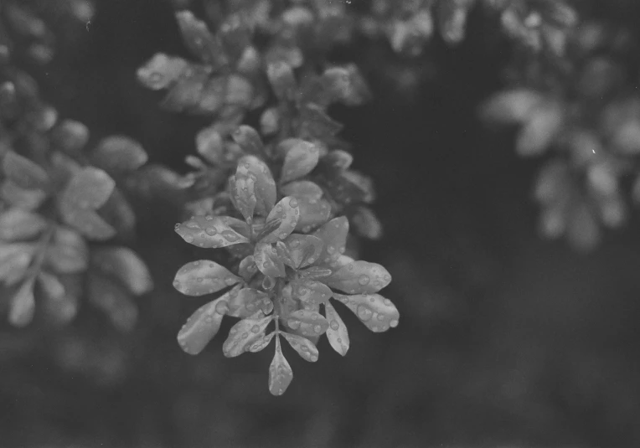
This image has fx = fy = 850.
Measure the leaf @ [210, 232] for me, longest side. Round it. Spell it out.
Two centimetres
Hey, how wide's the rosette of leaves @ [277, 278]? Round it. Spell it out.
Six centimetres
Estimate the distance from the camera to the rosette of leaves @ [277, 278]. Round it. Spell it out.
Twenty-two centimetres
